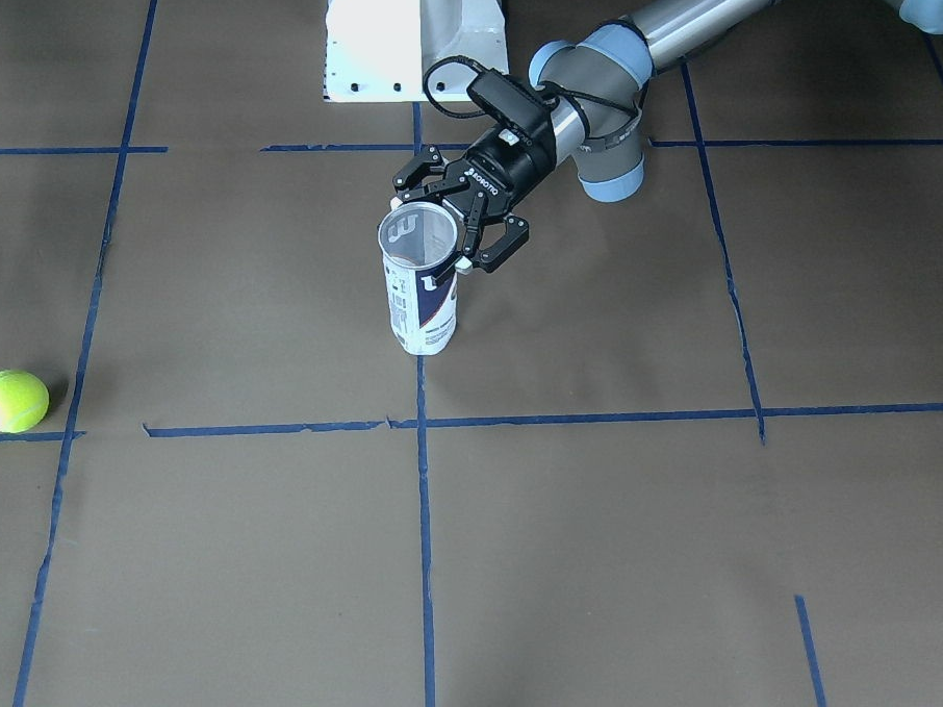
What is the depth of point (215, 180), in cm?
96.1
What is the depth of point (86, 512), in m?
0.777
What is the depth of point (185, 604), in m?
0.747
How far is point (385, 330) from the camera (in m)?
0.877
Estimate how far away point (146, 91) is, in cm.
101.2
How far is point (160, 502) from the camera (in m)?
0.782
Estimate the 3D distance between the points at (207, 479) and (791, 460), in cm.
66.7
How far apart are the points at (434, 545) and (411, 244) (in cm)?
32.6
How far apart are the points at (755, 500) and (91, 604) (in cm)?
72.4
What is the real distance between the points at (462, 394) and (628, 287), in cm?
25.8
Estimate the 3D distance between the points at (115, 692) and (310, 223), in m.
0.566
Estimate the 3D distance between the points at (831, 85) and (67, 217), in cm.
108.9
